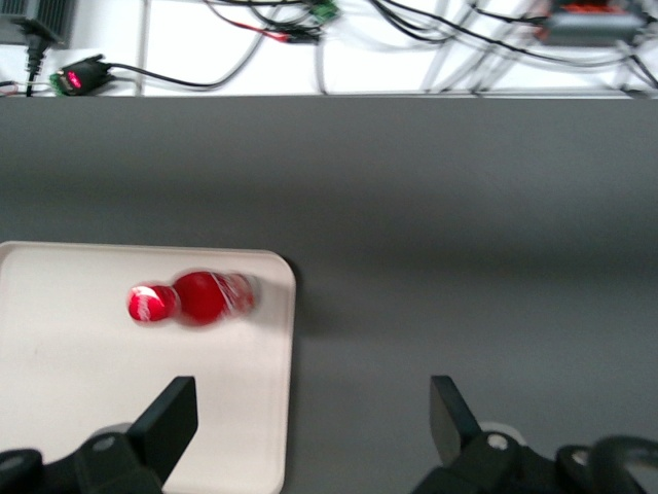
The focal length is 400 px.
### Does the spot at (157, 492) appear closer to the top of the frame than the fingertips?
no

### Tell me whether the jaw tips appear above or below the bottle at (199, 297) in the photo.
below

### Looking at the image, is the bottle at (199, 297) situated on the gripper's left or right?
left

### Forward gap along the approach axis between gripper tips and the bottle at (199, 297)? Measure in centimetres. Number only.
16.1

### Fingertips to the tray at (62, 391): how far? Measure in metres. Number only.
0.444

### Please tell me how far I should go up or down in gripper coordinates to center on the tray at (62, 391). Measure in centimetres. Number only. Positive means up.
-15.2

